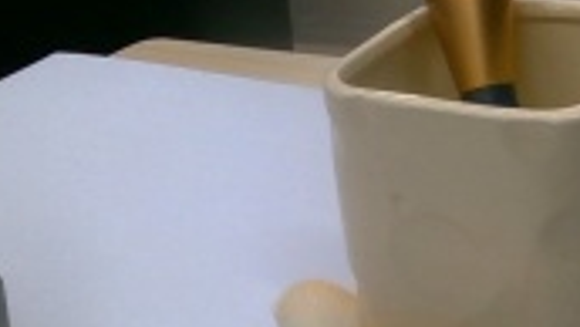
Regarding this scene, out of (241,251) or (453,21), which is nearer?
(453,21)

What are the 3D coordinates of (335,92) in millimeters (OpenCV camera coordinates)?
(12, -19, 201)

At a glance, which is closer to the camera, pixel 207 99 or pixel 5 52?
pixel 207 99

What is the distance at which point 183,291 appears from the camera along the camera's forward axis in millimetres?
318

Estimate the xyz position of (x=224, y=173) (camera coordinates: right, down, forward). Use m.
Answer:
(-0.037, 0.006, 0.412)

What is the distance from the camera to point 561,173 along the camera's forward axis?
6.66 inches

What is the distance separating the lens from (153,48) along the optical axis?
0.71 m

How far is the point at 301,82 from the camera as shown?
0.56 metres

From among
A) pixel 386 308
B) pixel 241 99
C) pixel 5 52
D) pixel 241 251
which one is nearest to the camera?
pixel 386 308

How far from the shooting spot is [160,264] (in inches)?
13.37

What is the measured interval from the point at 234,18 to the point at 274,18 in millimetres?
110

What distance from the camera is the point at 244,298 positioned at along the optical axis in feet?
1.00

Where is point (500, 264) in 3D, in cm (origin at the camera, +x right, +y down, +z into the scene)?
(5.5, 2.6, 18.8)

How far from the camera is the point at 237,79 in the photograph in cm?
53.5

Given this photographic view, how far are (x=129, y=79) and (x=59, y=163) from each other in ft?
0.44

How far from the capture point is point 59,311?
32.0 cm

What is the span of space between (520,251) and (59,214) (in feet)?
0.94

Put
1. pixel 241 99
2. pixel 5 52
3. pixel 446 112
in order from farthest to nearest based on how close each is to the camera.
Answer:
pixel 5 52 → pixel 241 99 → pixel 446 112

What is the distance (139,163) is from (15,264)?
0.346 feet

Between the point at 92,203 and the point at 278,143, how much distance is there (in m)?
0.11

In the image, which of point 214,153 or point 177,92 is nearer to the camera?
point 214,153

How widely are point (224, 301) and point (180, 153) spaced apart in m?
0.16

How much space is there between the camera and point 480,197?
0.599 ft
